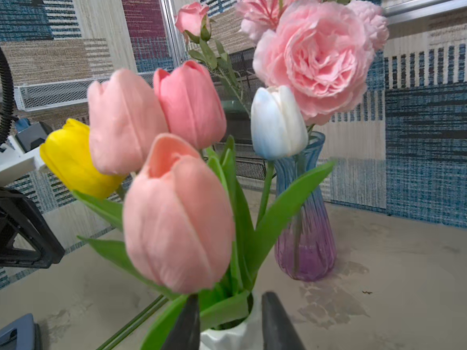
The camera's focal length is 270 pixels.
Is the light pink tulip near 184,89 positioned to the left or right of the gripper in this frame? left
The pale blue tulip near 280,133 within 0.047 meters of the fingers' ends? no
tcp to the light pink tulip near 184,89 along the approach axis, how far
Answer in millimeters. approximately 68 millimeters
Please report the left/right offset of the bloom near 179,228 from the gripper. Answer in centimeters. 1.4 centimeters left
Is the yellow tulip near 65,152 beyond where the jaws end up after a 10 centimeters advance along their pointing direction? no
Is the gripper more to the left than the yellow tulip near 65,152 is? no
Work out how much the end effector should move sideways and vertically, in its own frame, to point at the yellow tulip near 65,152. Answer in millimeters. 86 millimeters left, then 30 millimeters up
